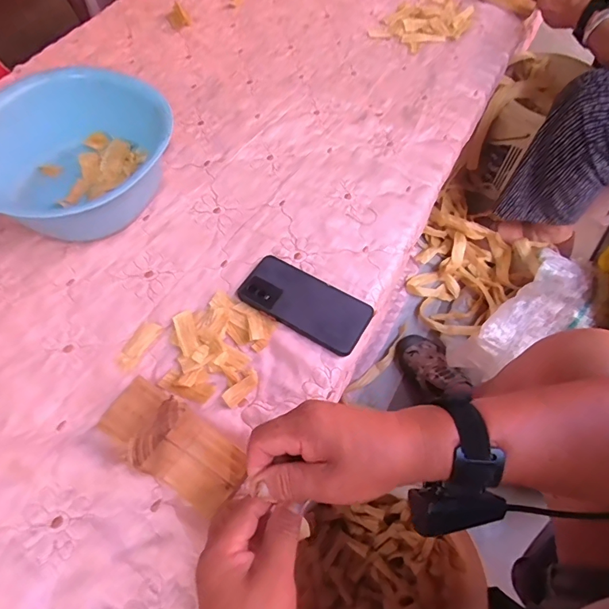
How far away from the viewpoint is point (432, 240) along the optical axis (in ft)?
3.457

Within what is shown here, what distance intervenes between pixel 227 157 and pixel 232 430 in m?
0.428

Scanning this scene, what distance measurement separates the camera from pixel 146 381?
47.8 cm

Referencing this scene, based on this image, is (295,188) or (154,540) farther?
(295,188)

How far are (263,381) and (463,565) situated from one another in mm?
357

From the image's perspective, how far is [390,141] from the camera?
71.1cm

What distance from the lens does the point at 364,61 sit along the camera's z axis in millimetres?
814

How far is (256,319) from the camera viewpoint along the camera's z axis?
0.539 meters

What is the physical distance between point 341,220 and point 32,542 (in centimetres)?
52.1

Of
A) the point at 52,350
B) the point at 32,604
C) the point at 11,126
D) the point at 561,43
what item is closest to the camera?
the point at 32,604

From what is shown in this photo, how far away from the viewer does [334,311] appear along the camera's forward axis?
1.769ft

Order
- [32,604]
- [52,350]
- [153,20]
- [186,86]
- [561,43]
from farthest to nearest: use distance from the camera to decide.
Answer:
[561,43], [153,20], [186,86], [52,350], [32,604]

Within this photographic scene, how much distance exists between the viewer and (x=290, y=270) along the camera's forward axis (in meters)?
0.573

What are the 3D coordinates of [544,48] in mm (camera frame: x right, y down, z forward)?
(576, -613, 1027)

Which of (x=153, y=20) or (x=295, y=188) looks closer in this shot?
(x=295, y=188)

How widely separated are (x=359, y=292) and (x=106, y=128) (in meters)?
0.471

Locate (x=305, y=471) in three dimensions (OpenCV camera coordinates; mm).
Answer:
(1, 118, 302)

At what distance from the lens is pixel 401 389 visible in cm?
85.6

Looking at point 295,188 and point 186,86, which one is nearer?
point 295,188

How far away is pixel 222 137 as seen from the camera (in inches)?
27.66

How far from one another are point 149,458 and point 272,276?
0.895 feet

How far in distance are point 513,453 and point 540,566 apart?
0.964ft

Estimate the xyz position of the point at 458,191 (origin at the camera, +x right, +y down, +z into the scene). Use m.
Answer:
(0.383, -0.282, 1.065)
